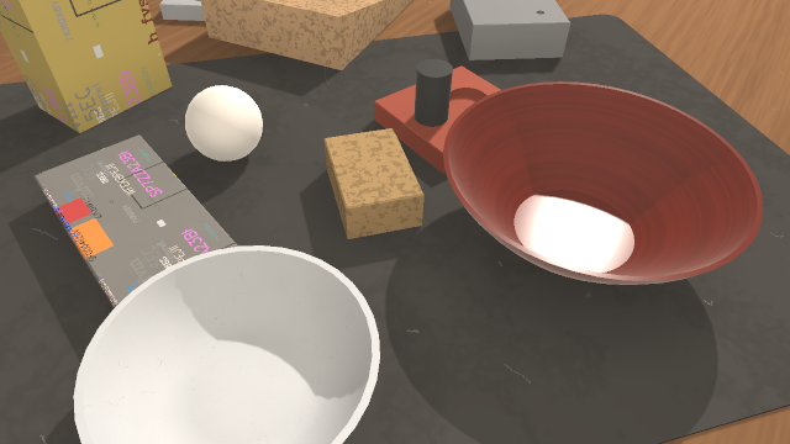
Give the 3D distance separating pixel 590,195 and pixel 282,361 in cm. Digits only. 18.9
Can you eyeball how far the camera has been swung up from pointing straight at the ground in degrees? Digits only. 45
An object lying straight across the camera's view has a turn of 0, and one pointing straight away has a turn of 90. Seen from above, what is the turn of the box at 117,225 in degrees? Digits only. 50
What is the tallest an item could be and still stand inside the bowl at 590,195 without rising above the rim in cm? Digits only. 4.4
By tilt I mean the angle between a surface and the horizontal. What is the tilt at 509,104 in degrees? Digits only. 57
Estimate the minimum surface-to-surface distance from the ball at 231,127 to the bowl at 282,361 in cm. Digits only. 8.7
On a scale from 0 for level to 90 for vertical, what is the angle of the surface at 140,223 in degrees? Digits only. 0
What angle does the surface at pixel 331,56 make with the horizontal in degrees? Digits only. 90
